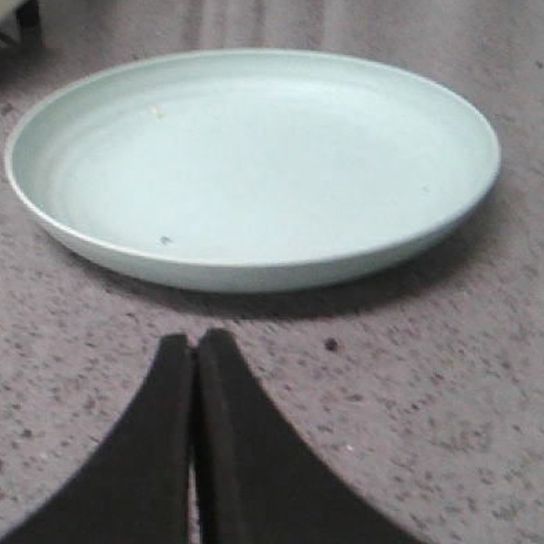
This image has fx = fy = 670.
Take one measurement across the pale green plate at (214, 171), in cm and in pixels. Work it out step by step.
True size: about 18.3 cm
Opposite edges: (7, 170), (497, 170)
Size in the image = 497 - 7 = 490 px
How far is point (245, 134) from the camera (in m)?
0.33
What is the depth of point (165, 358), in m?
0.10
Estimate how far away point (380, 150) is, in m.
0.31
